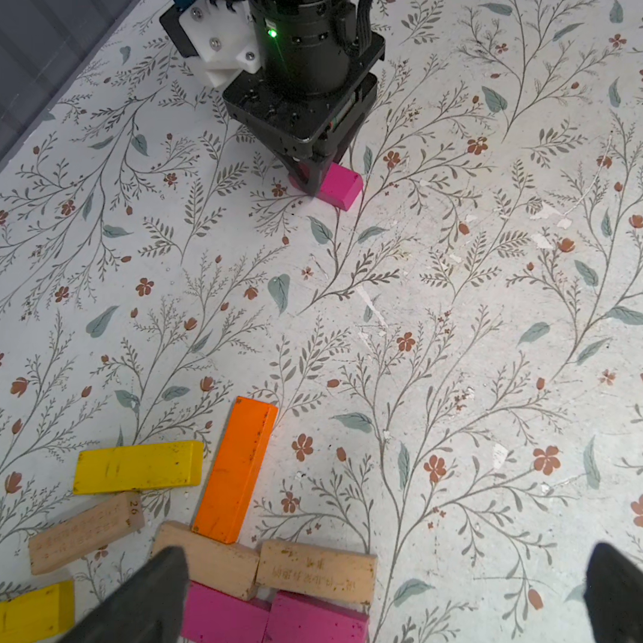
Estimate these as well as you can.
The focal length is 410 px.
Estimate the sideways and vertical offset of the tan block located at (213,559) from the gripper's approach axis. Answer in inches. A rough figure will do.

left: 4 inches, down: 6 inches

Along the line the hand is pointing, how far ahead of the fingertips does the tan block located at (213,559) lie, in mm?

111 millimetres

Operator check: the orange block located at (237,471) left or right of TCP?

left

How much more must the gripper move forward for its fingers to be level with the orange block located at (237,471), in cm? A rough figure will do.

15 centimetres

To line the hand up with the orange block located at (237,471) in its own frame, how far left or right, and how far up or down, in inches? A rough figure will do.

left: 4 inches, down: 5 inches

